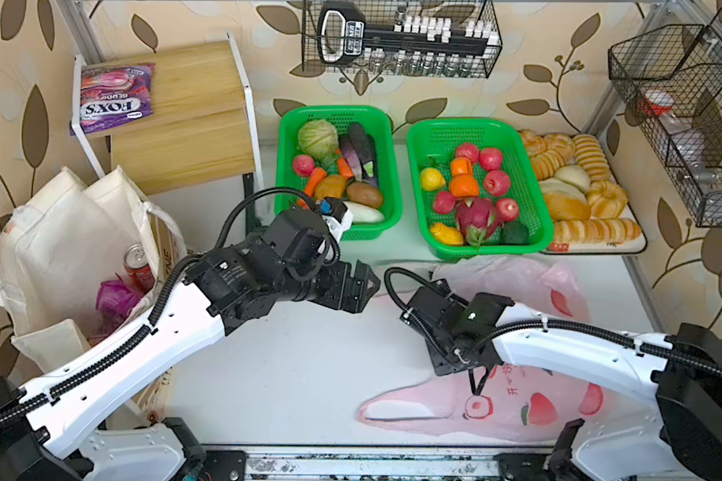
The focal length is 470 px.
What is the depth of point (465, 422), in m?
0.781
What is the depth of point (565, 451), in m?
0.652
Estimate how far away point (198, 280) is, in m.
0.501
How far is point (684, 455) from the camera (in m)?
0.449
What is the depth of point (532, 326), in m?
0.546
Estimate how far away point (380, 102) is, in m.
1.169
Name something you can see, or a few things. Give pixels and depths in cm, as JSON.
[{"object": "orange tangerine", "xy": [464, 185], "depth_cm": 106.2}, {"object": "red apple", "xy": [497, 184], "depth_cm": 106.9}, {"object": "yellow lemon", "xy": [431, 179], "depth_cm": 109.1}, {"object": "green cabbage", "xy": [318, 137], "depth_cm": 111.7}]
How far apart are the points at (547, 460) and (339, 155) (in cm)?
72.3
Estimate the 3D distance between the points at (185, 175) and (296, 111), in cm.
33.9
